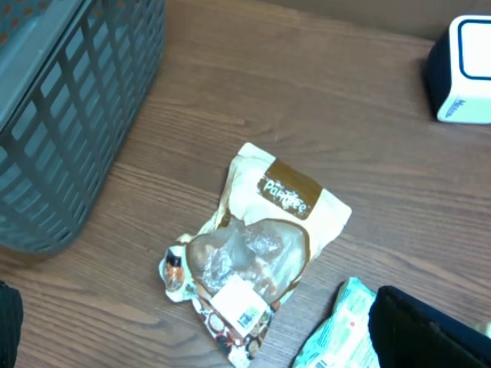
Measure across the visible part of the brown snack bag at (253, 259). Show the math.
Real span ~ 12.2 cm
Opposite edges: (204, 225), (294, 287)
Apparent span = sqrt((294 - 204)**2 + (287 - 225)**2) = 109 px
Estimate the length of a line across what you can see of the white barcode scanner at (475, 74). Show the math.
Real span ~ 14.2 cm
Opposite edges: (475, 15), (475, 122)
Apparent span = 122 - 15 = 107 px
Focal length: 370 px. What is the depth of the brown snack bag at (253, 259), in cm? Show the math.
Distance from the camera = focal length * real span / apparent span = 370 * 12.2 / 109 = 41.4 cm
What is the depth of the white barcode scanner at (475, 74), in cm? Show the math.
Distance from the camera = focal length * real span / apparent span = 370 * 14.2 / 107 = 49.1 cm
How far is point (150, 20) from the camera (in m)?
0.418
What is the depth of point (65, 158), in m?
0.313
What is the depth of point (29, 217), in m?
0.303
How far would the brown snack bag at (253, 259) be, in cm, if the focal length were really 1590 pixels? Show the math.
Distance from the camera = focal length * real span / apparent span = 1590 * 12.2 / 109 = 178.0 cm
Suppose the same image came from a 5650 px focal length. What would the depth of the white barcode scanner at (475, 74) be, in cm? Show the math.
Distance from the camera = focal length * real span / apparent span = 5650 * 14.2 / 107 = 749.8 cm
